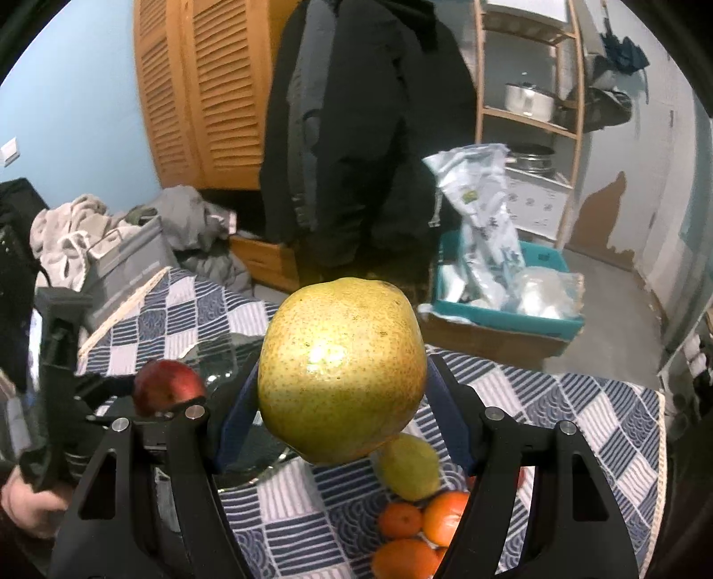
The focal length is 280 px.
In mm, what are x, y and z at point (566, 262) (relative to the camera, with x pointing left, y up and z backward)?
(-1239, 143, -1164)

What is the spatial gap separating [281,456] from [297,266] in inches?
27.78

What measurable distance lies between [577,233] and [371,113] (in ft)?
4.92

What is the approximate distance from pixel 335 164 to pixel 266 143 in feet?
0.78

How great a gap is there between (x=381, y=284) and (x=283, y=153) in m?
0.60

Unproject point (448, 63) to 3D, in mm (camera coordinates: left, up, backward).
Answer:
(-289, 628, -533)

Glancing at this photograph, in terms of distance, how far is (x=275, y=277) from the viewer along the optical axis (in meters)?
1.01

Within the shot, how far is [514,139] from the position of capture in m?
0.71

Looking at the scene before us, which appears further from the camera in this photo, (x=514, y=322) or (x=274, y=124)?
(x=274, y=124)

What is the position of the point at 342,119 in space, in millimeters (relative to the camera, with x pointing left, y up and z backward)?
(5, 335, -474)

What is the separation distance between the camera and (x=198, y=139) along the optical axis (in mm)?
756

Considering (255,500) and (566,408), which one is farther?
(566,408)

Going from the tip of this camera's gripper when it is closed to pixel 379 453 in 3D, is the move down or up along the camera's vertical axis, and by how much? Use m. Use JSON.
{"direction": "down", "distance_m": 0.156}

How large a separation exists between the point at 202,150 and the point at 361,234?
0.66 meters

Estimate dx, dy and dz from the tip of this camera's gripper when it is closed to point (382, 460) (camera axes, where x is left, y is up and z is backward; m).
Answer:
(-0.039, -0.145, -0.119)

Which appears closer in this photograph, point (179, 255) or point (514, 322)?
point (514, 322)

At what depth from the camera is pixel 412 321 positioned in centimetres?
10.6

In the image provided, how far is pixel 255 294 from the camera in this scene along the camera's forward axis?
107.0 centimetres

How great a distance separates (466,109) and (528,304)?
513 mm

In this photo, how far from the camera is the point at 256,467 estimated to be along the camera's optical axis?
0.899 feet

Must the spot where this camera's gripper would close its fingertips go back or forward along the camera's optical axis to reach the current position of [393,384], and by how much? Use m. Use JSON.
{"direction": "back", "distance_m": 0.044}

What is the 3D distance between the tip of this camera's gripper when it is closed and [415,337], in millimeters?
43

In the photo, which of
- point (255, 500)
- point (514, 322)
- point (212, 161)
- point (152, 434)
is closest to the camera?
point (152, 434)

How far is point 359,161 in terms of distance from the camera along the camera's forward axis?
50.3cm

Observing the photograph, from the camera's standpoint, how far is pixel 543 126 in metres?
0.47

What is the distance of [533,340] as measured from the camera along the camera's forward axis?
0.47 metres

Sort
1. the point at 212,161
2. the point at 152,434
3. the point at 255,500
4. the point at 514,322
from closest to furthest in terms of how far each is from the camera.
the point at 152,434
the point at 255,500
the point at 514,322
the point at 212,161
